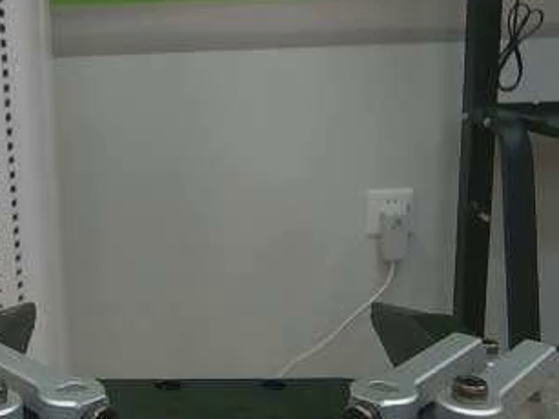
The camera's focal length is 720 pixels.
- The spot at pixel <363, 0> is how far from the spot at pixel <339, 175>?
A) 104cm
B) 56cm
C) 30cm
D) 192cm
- C)
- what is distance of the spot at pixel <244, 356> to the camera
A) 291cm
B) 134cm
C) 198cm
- B)
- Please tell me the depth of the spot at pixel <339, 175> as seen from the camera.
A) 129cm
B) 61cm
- A)
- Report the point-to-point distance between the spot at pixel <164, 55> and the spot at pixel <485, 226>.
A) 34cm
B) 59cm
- B)
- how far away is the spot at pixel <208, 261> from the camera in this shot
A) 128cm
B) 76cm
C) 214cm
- A)
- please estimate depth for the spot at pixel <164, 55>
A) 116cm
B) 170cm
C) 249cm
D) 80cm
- A)
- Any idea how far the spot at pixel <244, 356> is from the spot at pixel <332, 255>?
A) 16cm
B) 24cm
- B)
